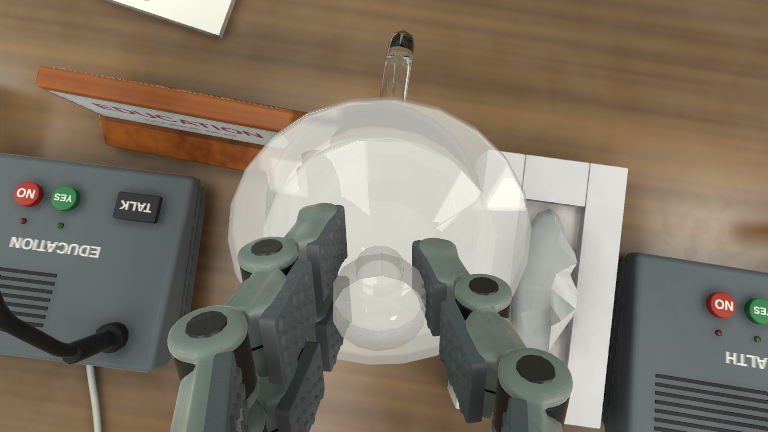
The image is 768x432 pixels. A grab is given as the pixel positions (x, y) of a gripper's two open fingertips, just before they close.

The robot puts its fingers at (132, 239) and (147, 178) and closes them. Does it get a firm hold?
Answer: Yes

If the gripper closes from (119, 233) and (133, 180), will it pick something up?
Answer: Yes

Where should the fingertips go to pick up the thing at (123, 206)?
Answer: [[132, 235], [146, 182]]

